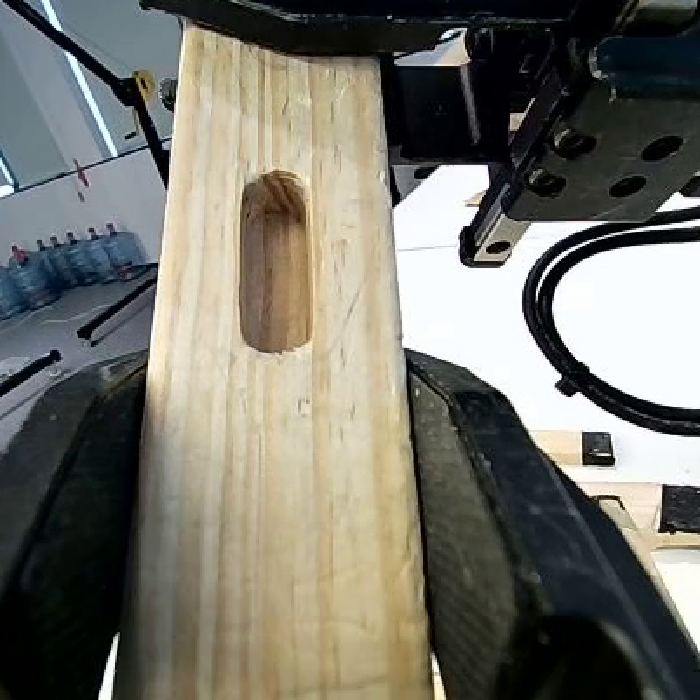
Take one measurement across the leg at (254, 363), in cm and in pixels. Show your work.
True size ~ 3.8 cm
Edges: (150, 363), (403, 363)
Size in pixels = 403 - 150 = 253 px
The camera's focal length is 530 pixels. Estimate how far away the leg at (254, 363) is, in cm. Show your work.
Distance from the camera = focal length * true size / size in pixels = 530 * 3.8 / 253 = 8.0 cm
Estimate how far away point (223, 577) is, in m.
0.069
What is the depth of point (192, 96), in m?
0.102
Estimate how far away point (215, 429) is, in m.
0.076
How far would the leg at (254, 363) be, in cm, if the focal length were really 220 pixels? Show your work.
Distance from the camera = focal length * true size / size in pixels = 220 * 3.8 / 253 = 3.3 cm
